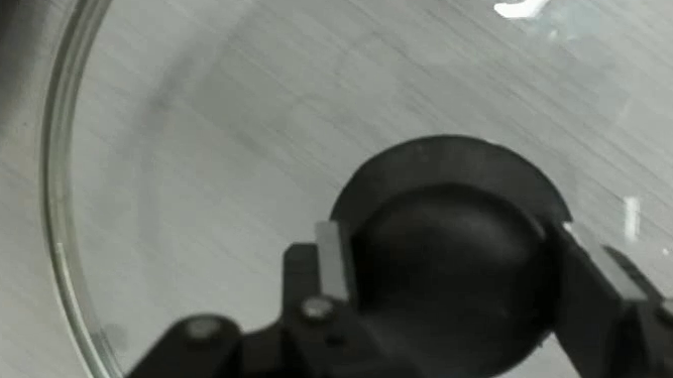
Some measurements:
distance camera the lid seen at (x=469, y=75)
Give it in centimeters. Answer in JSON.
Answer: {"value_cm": 30.3}
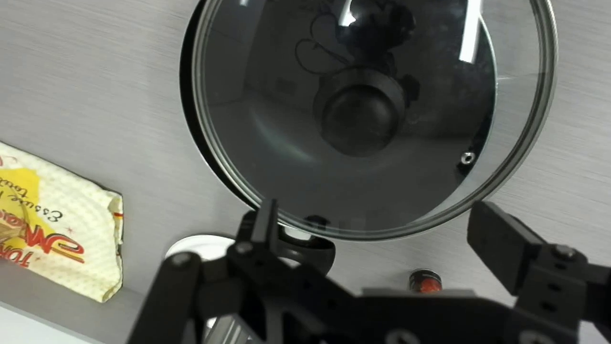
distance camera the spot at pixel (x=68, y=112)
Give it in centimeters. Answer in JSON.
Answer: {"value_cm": 46.6}
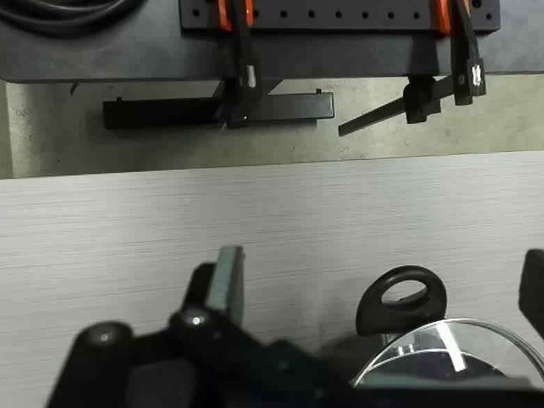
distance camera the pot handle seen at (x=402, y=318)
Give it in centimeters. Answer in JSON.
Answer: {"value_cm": 45.0}
